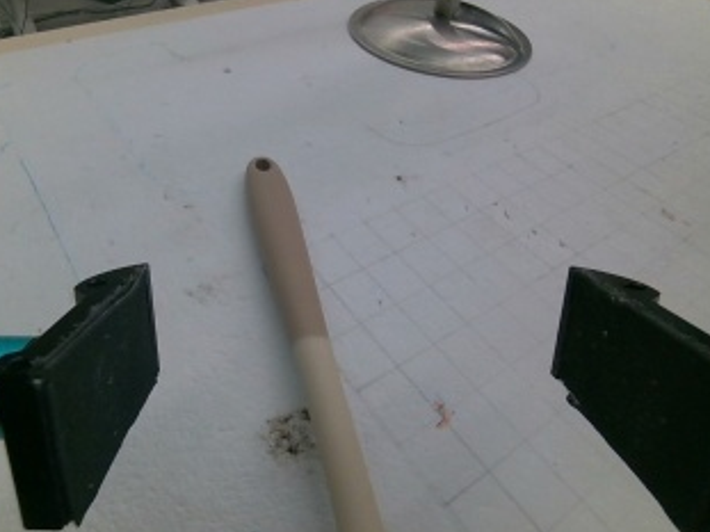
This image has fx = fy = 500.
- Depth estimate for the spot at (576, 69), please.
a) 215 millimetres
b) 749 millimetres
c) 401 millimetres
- c)
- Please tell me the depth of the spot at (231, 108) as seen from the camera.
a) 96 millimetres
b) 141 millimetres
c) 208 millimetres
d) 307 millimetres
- d)
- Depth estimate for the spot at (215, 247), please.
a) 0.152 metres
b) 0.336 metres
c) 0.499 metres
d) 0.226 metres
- d)
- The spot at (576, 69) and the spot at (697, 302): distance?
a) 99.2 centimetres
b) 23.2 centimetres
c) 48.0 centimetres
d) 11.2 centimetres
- b)
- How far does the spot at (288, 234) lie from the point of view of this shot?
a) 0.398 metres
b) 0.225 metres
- b)
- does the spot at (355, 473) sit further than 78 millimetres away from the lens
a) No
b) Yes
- b)
